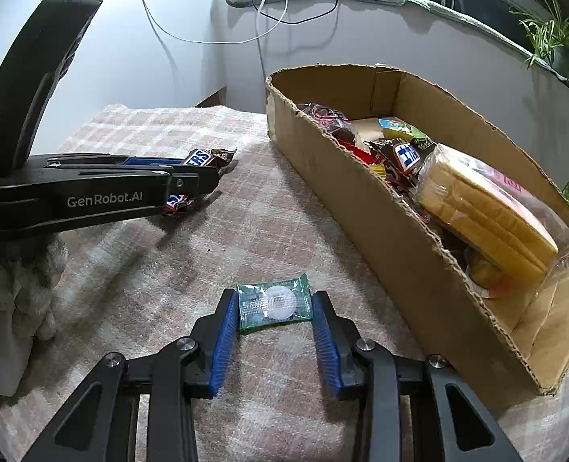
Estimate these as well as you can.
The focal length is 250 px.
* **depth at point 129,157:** 14.2 cm
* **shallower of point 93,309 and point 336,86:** point 93,309
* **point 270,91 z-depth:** 14.9 cm
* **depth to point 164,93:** 43.1 cm
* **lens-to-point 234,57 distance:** 54.8 cm
